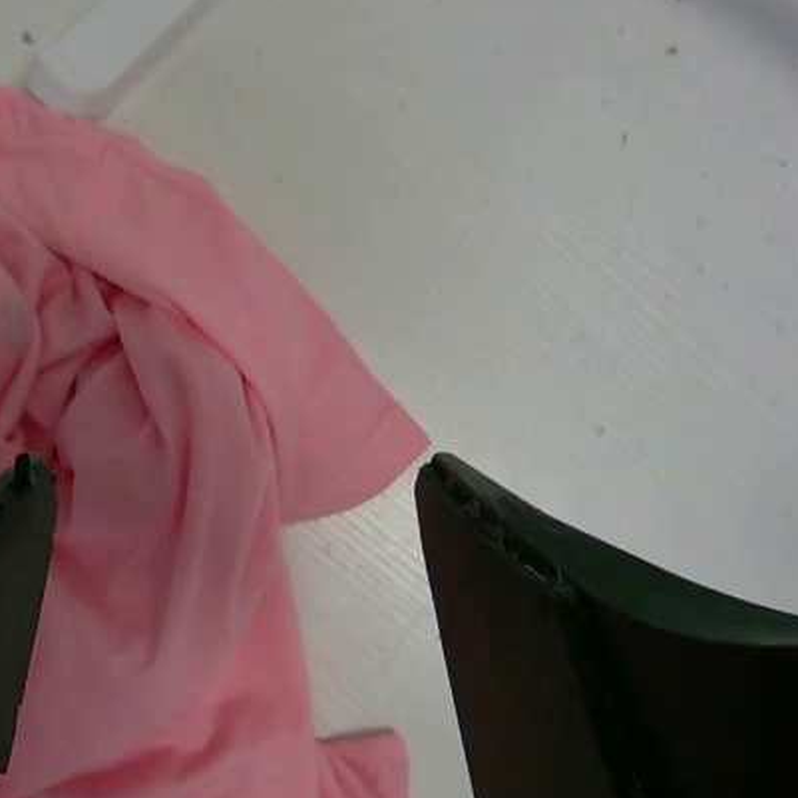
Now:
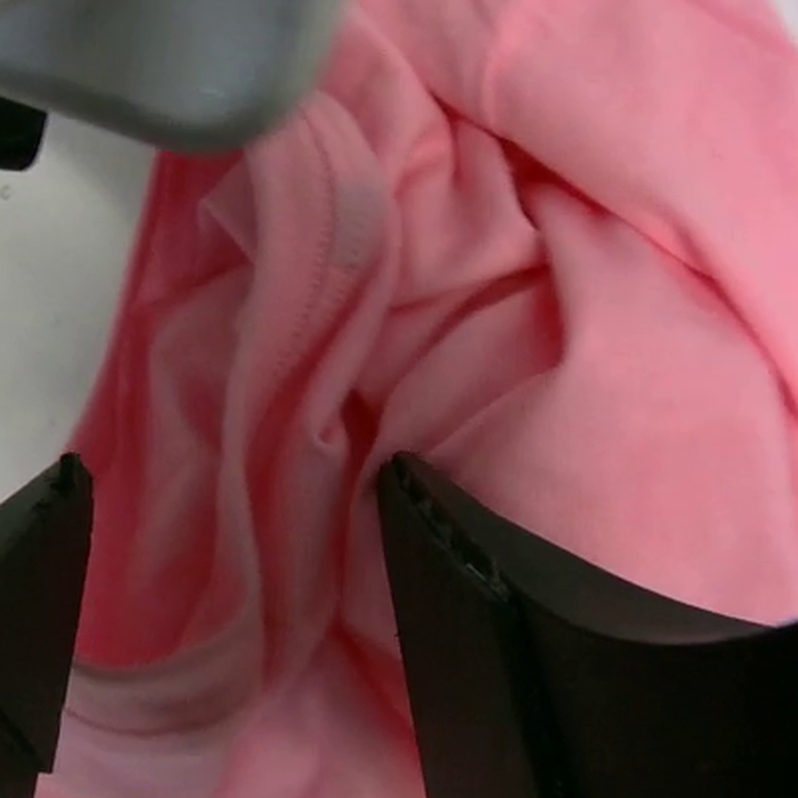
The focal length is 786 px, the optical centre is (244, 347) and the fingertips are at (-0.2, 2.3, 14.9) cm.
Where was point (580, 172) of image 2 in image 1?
[135, 286]
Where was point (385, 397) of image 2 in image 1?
[48, 421]
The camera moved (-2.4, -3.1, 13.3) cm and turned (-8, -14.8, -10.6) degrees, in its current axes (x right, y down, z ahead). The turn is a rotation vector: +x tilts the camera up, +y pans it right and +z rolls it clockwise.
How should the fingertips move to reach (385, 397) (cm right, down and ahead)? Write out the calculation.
Same point in image 1: (48, 421)
Lens distortion: small
Without the rotation = (48, 421) rotated by (8, 14.8, 10.6) degrees = (254, 293)
Parallax in x = 254 − 385 = -131 px
Pixels from centre = 254 − 244 = 10 px
Depth = (focal length × move right − pixels from centre × move ahead) / parallax = (786 × (-2.4) − 10 × 13.3) / (-131) = (-1886.4 − 133) / (-131) = -2019.4 / (-131) = 15.4 cm
Right of the camera = (x − centre x) × depth / focal length = (385 − 244) × 15.4 / 786 = 2.8 cm
Down from the camera = (y − centre y) × depth / focal length = (397 − 347) × 15.4 / 786 = 1.0 cm
Offset = (right, down, depth) − fingertips = (2.8, 1.0, 15.4) − (-0.2, 2.3, 14.9) = (3.0, -1.3, 0.5) cm
Would the fingertips close on that exact spot? maybe
